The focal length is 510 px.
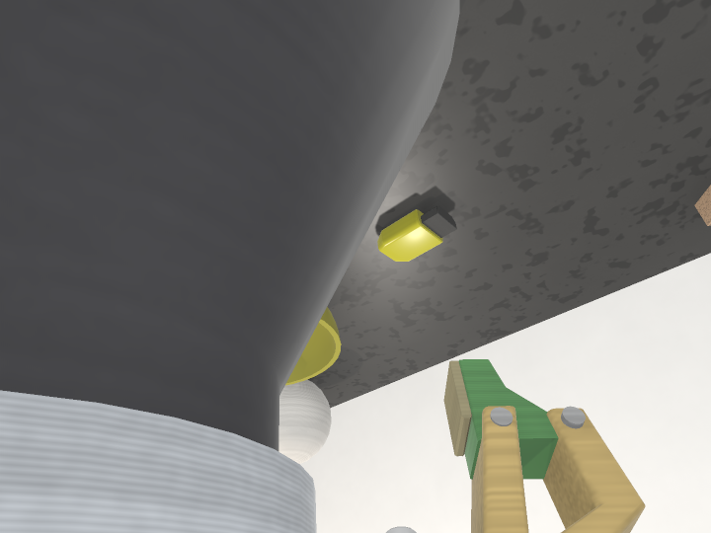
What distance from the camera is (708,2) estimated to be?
0.185m

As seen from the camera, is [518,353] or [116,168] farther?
[518,353]

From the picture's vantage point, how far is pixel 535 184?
25.3cm

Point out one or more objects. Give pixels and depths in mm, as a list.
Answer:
- plug [416,234]: 261 mm
- ball [303,420]: 365 mm

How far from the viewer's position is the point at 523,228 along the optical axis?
28.1 centimetres

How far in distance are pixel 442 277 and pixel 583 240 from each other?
3.23 inches

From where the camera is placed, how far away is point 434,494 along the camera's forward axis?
75.9 centimetres

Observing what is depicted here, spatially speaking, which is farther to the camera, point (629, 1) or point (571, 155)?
point (571, 155)

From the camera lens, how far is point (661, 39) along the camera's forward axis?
195mm

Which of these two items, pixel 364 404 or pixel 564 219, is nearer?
pixel 564 219

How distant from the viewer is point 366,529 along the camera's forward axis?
0.810 meters

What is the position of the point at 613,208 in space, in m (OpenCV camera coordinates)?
(0.137, -0.031, 0.273)

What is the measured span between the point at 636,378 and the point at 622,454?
94mm

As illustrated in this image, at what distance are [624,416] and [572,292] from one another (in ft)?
1.274

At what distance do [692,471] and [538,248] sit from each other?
44.6 centimetres

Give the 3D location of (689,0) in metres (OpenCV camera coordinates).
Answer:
(0.119, -0.095, 0.184)

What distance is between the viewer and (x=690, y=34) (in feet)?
0.637

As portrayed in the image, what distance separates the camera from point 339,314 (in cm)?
33.9
